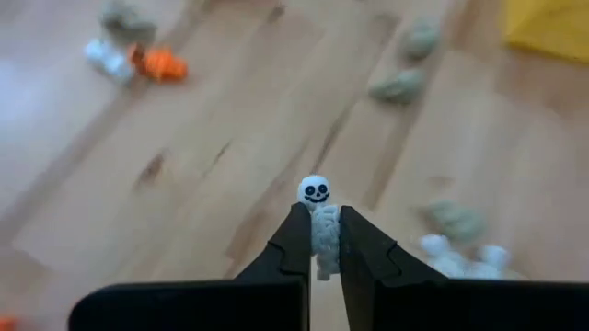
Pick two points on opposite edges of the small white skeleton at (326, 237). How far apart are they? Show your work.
Actual size ~ 3.4 cm
Edges: (311, 175), (335, 273)
Apparent size = sqrt((335 - 311)**2 + (273 - 175)**2) = 101 px
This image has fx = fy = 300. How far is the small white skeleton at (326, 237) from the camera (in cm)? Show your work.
Distance = focal length * actual size / apparent size = 300 * 3.4 / 101 = 10.1 cm
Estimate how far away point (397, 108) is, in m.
0.21
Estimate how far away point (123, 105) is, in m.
0.18
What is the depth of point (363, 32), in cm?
22.7
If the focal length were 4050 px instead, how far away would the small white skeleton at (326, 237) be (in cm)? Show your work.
Distance = focal length * actual size / apparent size = 4050 * 3.4 / 101 = 136.3 cm
